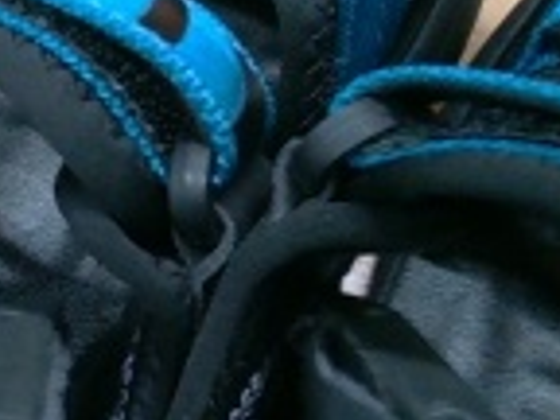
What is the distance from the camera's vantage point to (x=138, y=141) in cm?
8.8

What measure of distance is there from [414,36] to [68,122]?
0.078 meters

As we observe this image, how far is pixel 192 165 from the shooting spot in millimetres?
91

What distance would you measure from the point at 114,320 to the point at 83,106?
33 mm

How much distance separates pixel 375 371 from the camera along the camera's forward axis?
0.273ft

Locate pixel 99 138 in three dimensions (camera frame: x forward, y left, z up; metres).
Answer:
(0.085, 0.018, 0.007)

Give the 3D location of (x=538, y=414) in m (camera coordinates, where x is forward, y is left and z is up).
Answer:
(0.131, -0.037, -0.030)

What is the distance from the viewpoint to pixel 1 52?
83 millimetres

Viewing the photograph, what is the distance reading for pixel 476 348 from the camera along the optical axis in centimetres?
12.8

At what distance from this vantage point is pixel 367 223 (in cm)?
9.0

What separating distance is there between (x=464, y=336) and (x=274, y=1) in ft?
0.180

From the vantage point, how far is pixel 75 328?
0.355 ft

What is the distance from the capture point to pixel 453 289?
13.1cm

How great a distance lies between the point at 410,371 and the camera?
3.27 inches

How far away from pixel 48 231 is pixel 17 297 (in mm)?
12

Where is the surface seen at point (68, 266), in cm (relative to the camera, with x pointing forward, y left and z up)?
(12.7, 3.2, -0.8)
